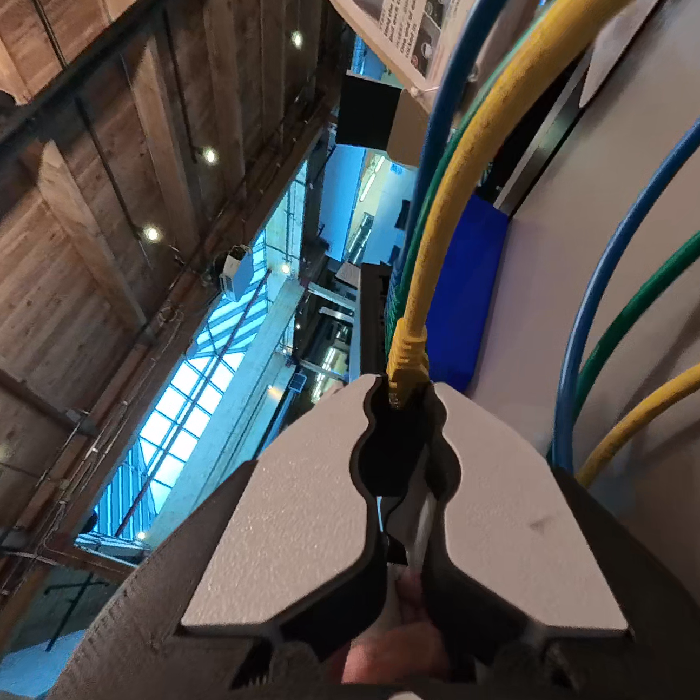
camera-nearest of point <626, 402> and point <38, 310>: point <626, 402>
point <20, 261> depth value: 389 cm
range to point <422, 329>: 12 cm
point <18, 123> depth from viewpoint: 295 cm
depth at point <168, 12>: 446 cm
